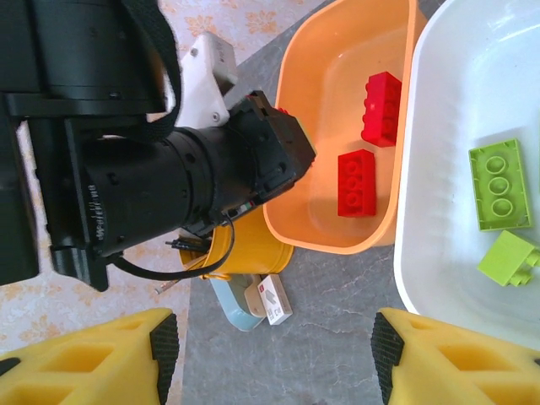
Operator: Could you tell me the side and height adjustment to line the gripper up with the white container at pixel (475, 94) in centimeters?
Robot: 16.4 cm right, 3.3 cm up
Operator: In which direction and by how much should the end effector translate sideways to align with the green brick at pixel (495, 164) in centimeters?
Robot: 16.3 cm right
Operator: what's the forward distance to the green brick at pixel (495, 164) from the fingertips along the approach axis
In centimeters, please.
Robot: 15.9 cm
Operator: From where this photo was taken, how far away is the white container at pixel (475, 94) in centimeters?
Robot: 26.5 cm
